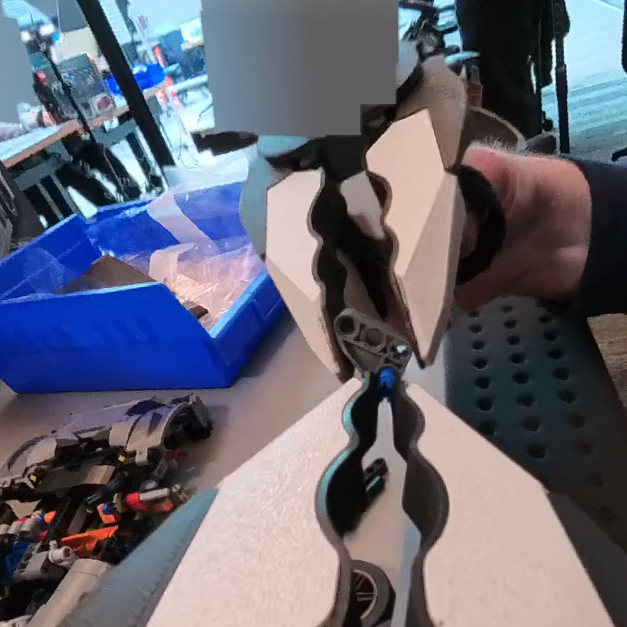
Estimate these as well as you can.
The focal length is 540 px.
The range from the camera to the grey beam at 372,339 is 15 centimetres.
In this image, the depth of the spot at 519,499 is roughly 8 centimetres.
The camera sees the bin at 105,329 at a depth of 46 centimetres.
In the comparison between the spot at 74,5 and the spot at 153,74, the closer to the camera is the spot at 74,5.
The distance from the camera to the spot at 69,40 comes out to 331 centimetres.
